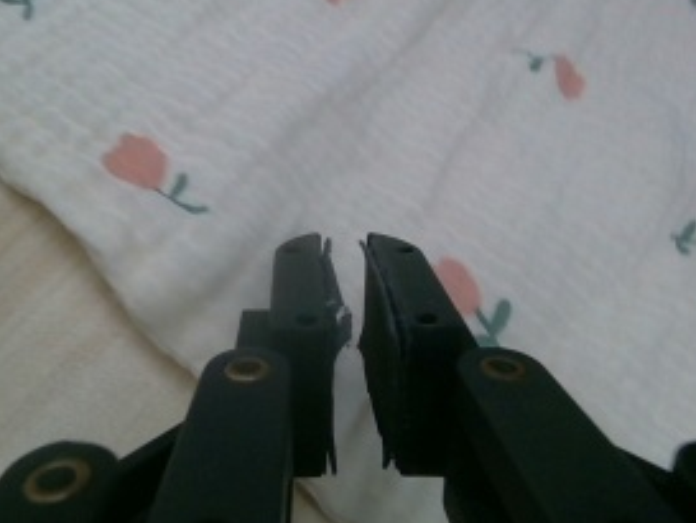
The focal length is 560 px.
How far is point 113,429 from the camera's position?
10.3 centimetres

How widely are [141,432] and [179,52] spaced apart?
0.101m

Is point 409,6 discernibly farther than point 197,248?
Yes

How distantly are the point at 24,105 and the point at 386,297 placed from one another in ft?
0.336

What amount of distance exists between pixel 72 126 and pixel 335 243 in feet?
0.229

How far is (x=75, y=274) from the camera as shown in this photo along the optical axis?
4.46 inches

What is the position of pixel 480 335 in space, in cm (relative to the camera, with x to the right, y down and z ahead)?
(3.1, 1.8, 13.6)

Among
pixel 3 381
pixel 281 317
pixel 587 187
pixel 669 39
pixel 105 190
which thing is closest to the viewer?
pixel 281 317

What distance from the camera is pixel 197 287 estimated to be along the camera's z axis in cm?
12.0

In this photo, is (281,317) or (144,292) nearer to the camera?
(281,317)

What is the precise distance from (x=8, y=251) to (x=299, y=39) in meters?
0.101

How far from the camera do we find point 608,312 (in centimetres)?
15.3

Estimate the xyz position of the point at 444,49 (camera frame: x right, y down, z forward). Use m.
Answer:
(0.031, -0.068, 0.180)

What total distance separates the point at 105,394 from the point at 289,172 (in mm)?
69

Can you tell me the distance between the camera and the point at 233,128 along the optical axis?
0.466 ft

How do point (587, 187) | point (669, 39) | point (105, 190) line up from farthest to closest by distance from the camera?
point (669, 39), point (587, 187), point (105, 190)

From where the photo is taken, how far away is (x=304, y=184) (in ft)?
0.462

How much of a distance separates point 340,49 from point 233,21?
3.3cm

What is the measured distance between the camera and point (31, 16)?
13.7cm

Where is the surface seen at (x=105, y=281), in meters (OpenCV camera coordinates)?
(-0.052, 0.004, 0.115)

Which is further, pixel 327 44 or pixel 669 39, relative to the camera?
pixel 669 39

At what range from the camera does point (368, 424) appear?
10.0 centimetres

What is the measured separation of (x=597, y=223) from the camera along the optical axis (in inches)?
6.58
